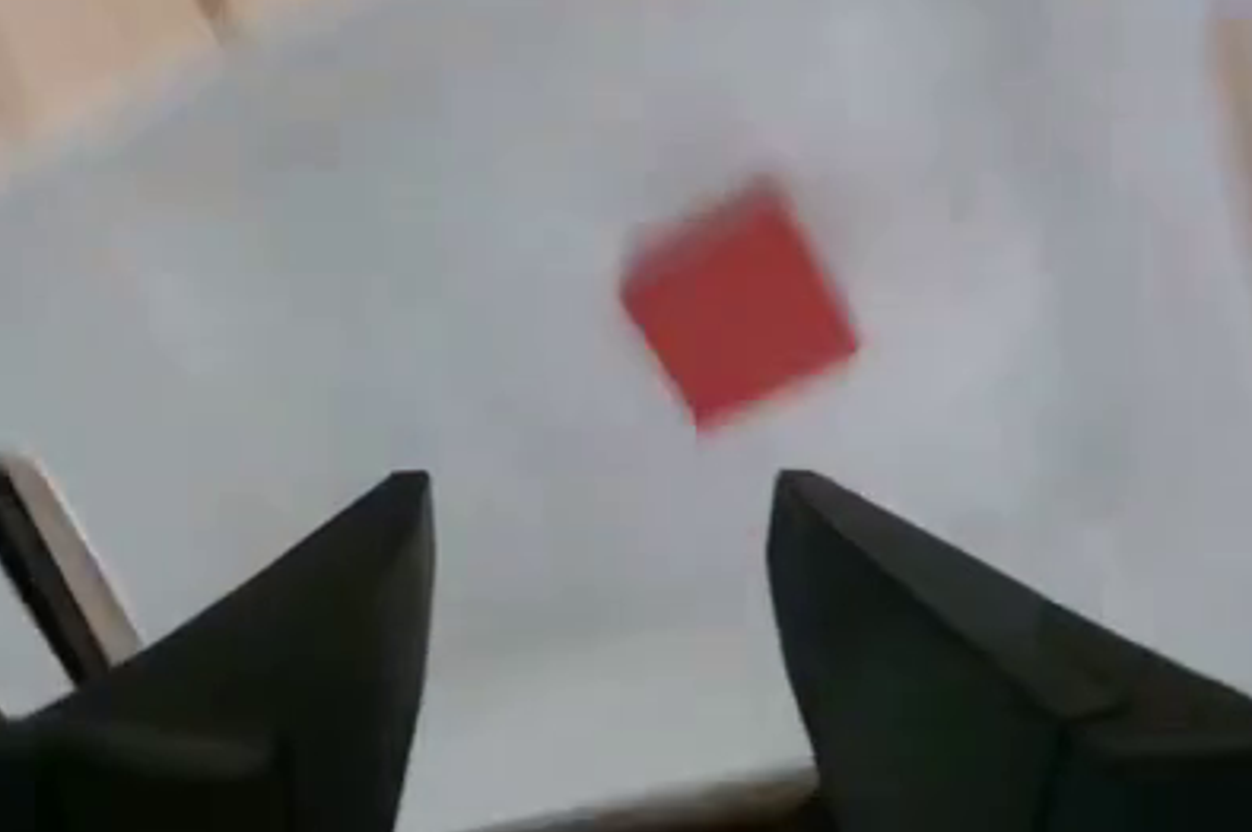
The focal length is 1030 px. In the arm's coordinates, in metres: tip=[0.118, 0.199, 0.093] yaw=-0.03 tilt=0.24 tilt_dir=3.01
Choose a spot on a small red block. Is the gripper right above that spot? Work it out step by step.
Small red block: at (729, 293)
Where the gripper would land: (680, 287)
Gap right in the picture ~ 0.010 m
Gap up in the picture ~ -0.001 m
Picture right, in the arm's axes = (cos(yaw), sin(yaw)) = (cos(-0.03), sin(-0.03)) = (1.000, -0.030)
Picture up, in the arm's axes = (-sin(yaw), cos(yaw)) = (0.030, 1.000)
Move = gap right * picture right + gap up * picture up = 0.010 * (1.000, -0.030) + (-0.001) * (0.030, 1.000) = (0.010, -0.001) m
New position = tip + move = (0.118, 0.199) + (0.010, -0.001) = (0.128, 0.198) m
Distance to move = sqrt(0.010**2 + (-0.001)**2) = 0.010 m
Lined up (within 0.02 m)? 0.010 < 0.02, so yes
